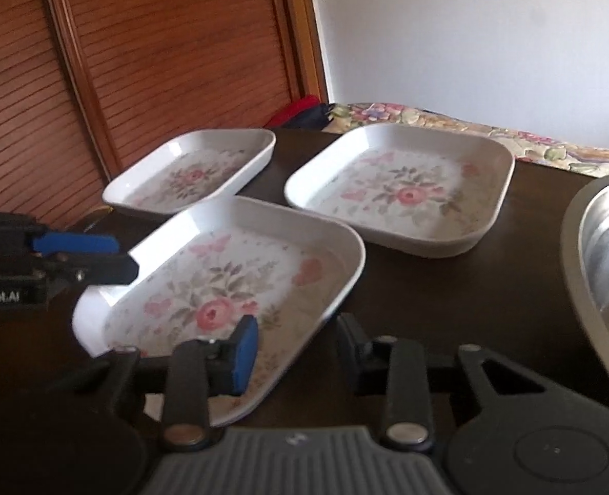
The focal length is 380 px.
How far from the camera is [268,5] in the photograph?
97.8 centimetres

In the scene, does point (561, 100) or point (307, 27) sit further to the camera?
point (307, 27)

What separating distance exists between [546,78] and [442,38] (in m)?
0.559

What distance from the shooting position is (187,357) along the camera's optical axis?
8.3 centimetres

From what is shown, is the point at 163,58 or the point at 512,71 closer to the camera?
the point at 163,58

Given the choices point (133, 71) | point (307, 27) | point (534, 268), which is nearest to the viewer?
point (534, 268)

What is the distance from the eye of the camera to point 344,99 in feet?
7.052

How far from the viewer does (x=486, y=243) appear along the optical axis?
18.3 cm

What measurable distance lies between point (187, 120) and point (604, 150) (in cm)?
122.9

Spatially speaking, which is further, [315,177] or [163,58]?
[163,58]

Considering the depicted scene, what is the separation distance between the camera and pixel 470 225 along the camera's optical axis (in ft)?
0.642

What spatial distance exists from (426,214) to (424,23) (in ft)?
6.074

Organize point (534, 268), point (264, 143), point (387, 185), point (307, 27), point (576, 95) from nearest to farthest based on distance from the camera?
point (534, 268)
point (387, 185)
point (264, 143)
point (576, 95)
point (307, 27)

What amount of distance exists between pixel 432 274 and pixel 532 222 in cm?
7.2

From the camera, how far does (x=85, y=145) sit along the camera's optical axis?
0.706 metres

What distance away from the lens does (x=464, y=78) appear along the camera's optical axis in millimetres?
1666

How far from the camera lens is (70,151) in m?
0.679

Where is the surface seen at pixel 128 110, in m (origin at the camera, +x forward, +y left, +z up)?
(0.743, 0.395, 0.303)

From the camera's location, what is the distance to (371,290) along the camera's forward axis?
17.8 cm

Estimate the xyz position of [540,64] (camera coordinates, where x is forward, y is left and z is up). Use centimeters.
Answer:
(138.2, -112.4, 85.3)

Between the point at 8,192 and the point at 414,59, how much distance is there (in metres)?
1.879

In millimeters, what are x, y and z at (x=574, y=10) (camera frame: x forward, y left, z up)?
(1109, -1221, 1046)

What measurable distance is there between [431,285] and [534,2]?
71.71 inches
